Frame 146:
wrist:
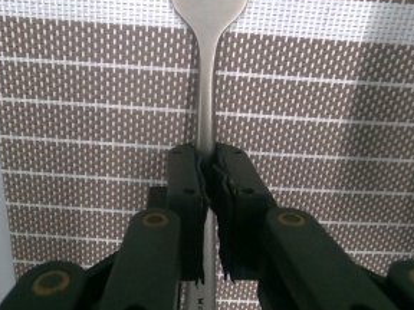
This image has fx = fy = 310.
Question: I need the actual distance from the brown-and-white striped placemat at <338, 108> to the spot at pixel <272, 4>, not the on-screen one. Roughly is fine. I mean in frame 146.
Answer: 4 cm

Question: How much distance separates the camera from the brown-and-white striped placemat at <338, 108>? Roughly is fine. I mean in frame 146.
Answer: 11 cm

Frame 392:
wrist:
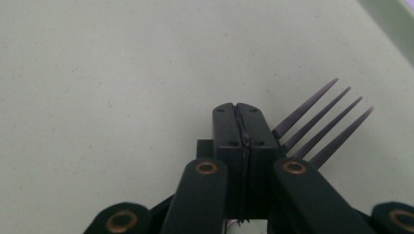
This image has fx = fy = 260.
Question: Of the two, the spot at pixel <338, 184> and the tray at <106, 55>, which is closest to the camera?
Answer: the spot at pixel <338, 184>

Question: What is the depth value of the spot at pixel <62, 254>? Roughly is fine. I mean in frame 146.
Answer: 12 cm

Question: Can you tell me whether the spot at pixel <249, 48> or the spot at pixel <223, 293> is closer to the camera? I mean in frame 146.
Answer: the spot at pixel <249, 48>

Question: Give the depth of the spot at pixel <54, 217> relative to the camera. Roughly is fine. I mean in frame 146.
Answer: 11 cm

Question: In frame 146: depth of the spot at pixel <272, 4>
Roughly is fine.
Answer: 9 cm

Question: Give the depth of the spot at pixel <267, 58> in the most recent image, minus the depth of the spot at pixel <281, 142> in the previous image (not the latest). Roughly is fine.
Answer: 2 cm

